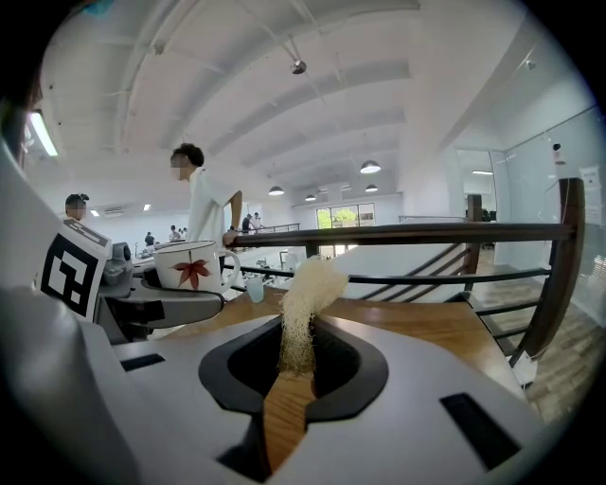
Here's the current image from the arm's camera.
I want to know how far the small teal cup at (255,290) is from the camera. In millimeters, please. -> 633
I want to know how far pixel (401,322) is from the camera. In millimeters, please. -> 365
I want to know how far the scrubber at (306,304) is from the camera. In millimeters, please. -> 96
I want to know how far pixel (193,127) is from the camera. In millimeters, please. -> 2381
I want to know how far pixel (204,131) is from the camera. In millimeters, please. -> 2652
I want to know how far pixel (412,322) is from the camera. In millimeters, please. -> 352
